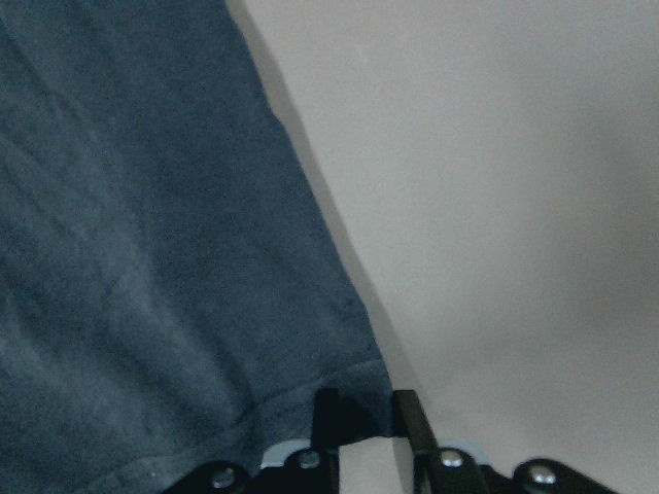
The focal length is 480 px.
**What is the depth value of the spot at (545, 399) (centimeters)?**
16.7 cm

**What is the distance between the camera and the spot at (18, 338) (centimeters)?**
15.1 cm

**Under 30 cm from the camera, the spot at (107, 86)?**
yes

